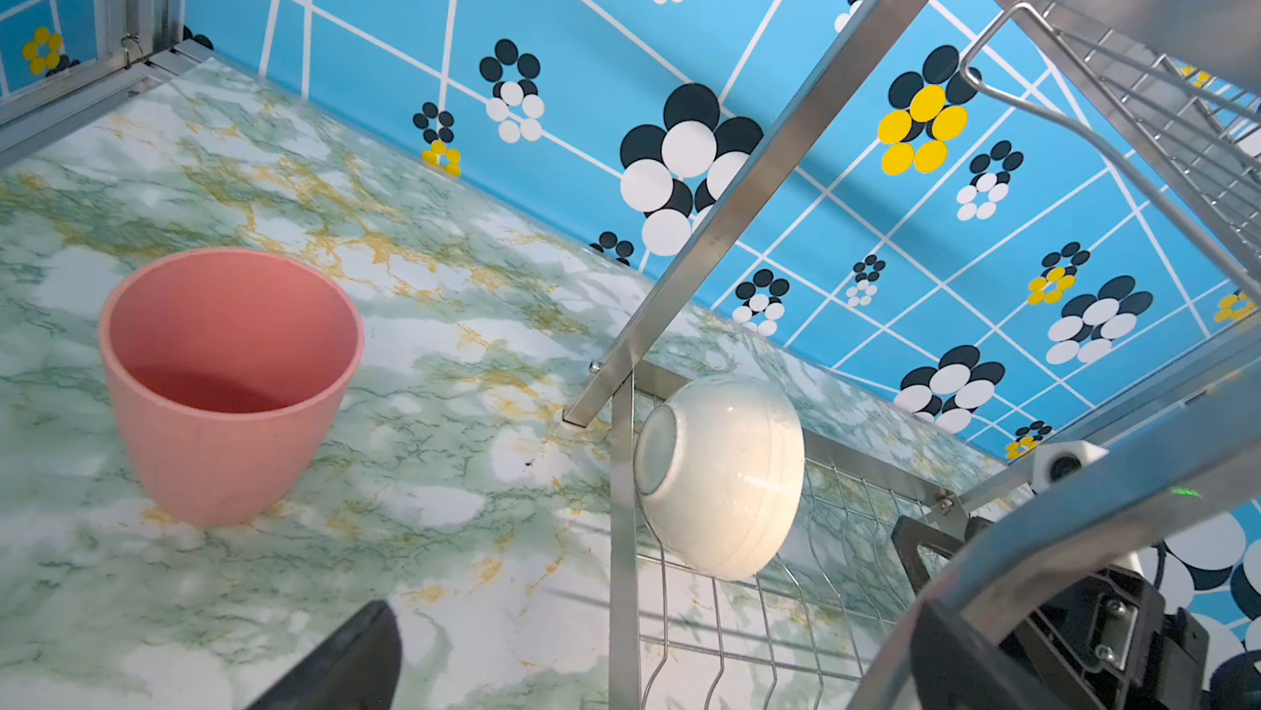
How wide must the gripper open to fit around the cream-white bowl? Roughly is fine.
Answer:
about 0.10 meters
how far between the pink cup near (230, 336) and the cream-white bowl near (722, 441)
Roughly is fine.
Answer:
about 0.25 meters
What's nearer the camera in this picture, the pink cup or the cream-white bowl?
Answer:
the pink cup
